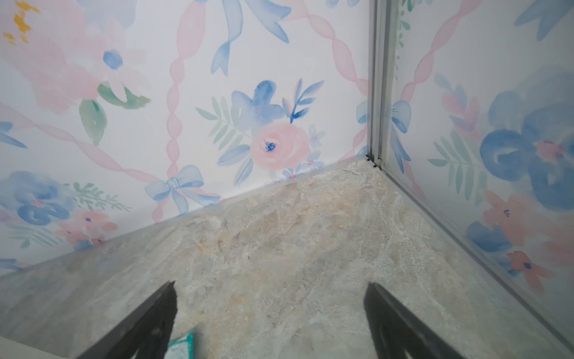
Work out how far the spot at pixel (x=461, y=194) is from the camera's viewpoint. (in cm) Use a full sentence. The distance from the camera to the spot at pixel (x=461, y=194) is 32.7 centimeters.
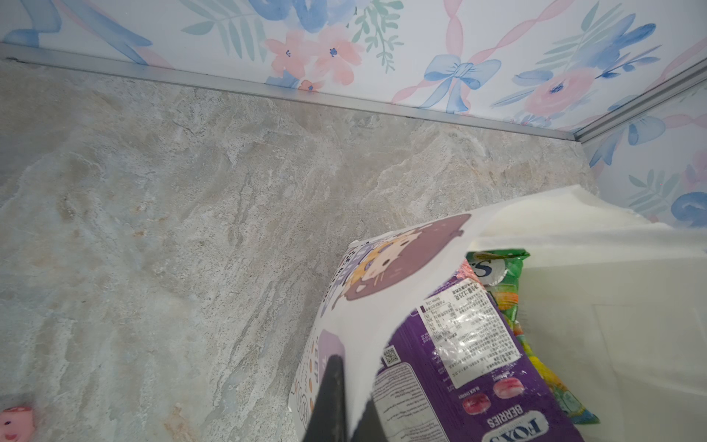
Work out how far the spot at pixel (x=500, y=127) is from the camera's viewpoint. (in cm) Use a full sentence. The distance from the camera to the spot at pixel (x=500, y=127) is 57.5 centimeters.
